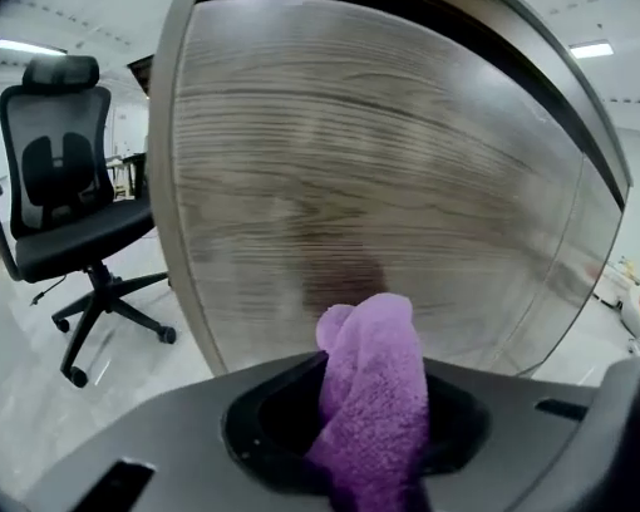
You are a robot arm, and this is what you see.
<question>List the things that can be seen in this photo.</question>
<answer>A purple cloth, a gripper, a wood-grain panel, a black office chair and ceiling lights.</answer>
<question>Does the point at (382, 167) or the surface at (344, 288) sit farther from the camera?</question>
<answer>The surface at (344, 288)</answer>
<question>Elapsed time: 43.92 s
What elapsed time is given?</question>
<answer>43.92 s</answer>
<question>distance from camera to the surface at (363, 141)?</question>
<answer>0.089 m</answer>
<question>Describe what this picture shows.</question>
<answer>A gripper holds a purple cloth in front of a wood-grain panel, with a black office chair standing on a pale, shiny floor to the left.</answer>
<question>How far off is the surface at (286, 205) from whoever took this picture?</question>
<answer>0.102 m</answer>
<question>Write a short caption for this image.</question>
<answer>A gripper holding a purple cloth up to a wood-grain surface.</answer>
